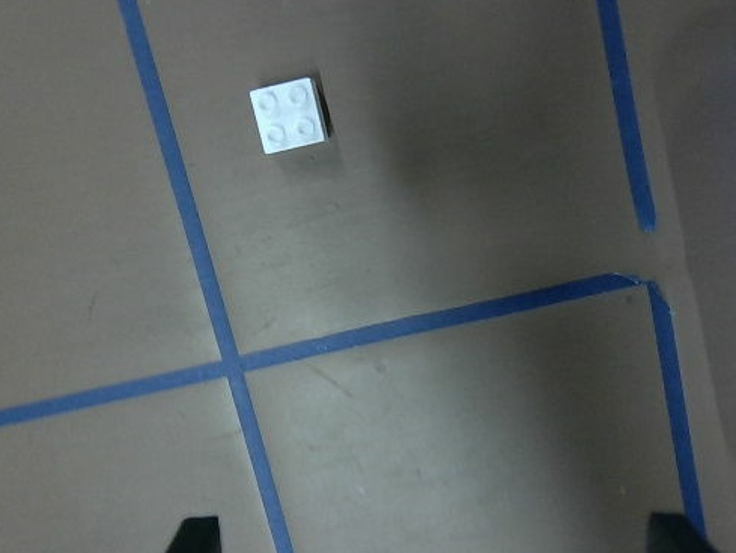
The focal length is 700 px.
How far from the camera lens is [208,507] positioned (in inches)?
16.56

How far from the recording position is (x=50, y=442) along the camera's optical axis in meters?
0.419

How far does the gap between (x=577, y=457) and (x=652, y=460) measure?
4.2 centimetres

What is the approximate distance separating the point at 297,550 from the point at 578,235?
248 millimetres

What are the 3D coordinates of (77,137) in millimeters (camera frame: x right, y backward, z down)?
(-158, -384, -76)

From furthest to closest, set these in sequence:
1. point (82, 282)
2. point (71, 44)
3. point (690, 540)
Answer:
point (82, 282) → point (71, 44) → point (690, 540)

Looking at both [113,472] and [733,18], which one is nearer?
[733,18]

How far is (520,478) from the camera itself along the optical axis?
1.326 ft

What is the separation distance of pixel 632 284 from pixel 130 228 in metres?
0.279

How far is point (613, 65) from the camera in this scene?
14.03 inches

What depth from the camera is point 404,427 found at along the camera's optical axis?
403 mm

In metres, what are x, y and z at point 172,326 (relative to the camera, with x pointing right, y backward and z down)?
(-0.111, -0.401, 0.028)

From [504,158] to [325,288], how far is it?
0.396ft

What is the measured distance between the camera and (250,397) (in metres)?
0.406

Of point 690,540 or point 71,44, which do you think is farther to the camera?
point 71,44

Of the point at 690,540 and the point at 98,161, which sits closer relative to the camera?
the point at 690,540

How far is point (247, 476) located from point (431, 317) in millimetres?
146

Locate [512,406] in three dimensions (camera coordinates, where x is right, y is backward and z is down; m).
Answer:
(0.082, -0.396, 0.074)

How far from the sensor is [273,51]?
0.368 m

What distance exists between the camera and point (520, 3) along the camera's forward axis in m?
0.355

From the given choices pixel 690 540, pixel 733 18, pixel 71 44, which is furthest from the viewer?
pixel 71 44

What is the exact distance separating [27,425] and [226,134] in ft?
0.691

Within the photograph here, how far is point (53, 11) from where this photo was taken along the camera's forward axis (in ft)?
1.218
